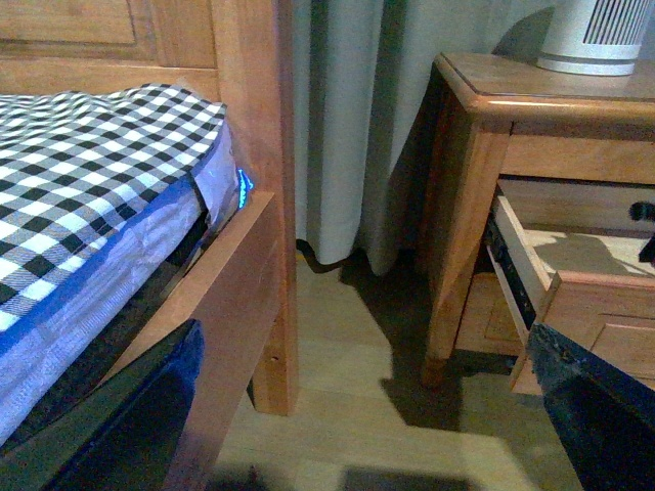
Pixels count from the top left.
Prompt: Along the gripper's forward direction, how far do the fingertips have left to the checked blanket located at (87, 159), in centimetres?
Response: Approx. 17.0 cm.

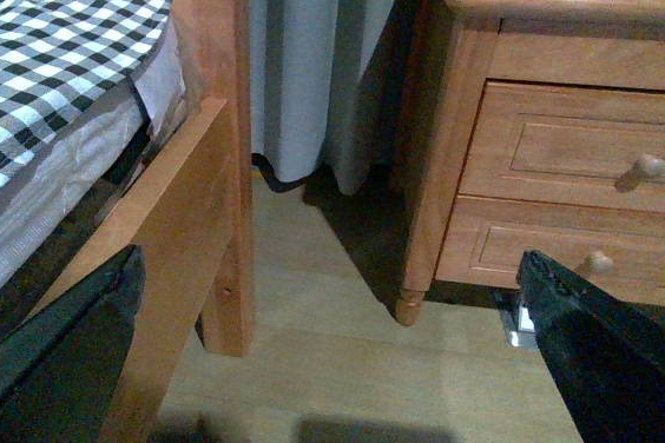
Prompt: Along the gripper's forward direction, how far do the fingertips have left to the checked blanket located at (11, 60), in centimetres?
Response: Approx. 17.0 cm.

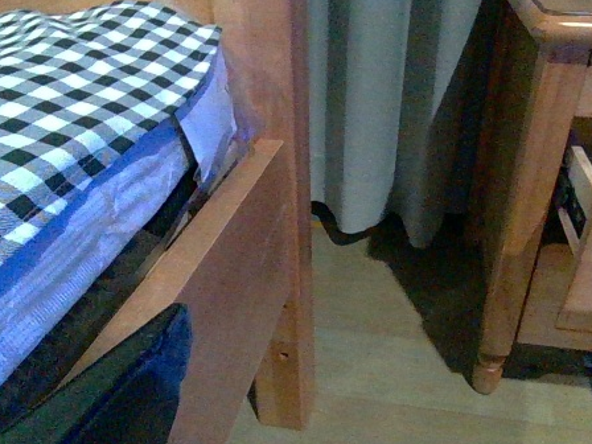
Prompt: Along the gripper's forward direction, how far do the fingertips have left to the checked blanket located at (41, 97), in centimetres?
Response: Approx. 17.0 cm.

